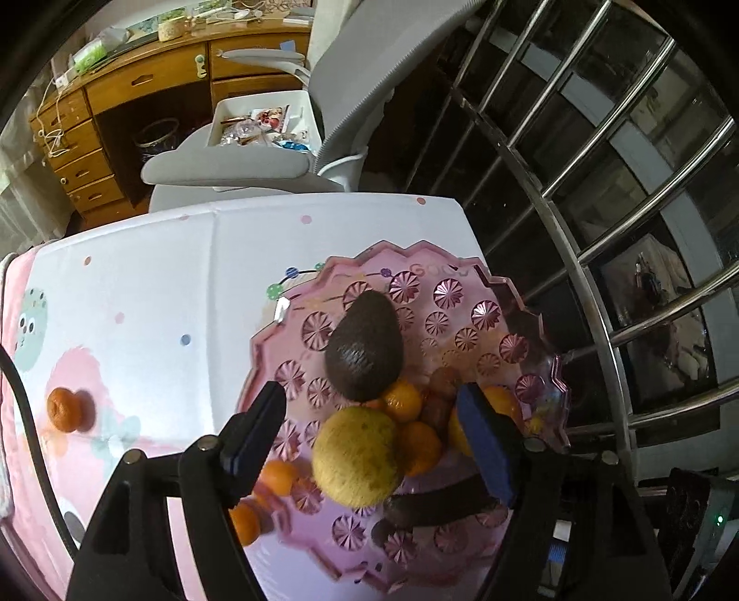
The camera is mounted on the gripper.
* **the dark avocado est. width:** 6 centimeters
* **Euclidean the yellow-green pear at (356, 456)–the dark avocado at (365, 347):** 7 centimeters
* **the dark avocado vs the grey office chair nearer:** the dark avocado
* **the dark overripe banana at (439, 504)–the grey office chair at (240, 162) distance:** 41 centimeters
